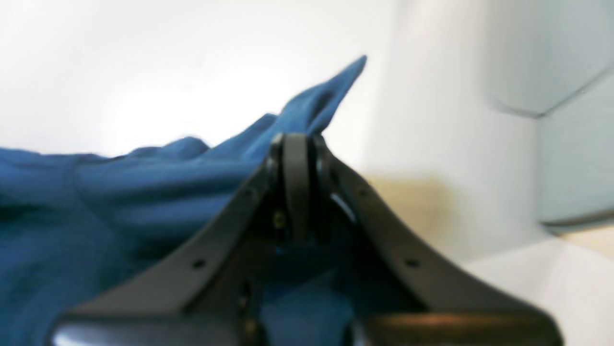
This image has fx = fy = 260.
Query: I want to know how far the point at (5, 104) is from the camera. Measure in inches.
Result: Close to 9.3 in.
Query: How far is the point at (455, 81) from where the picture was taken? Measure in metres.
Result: Approximately 0.253 m.
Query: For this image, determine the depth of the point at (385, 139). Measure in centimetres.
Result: I'd estimate 23.6 cm.
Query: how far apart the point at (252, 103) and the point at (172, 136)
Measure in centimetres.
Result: Looks like 7.7 cm.
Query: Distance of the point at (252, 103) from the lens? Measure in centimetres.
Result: 24.4 cm.
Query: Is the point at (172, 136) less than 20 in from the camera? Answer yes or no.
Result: Yes
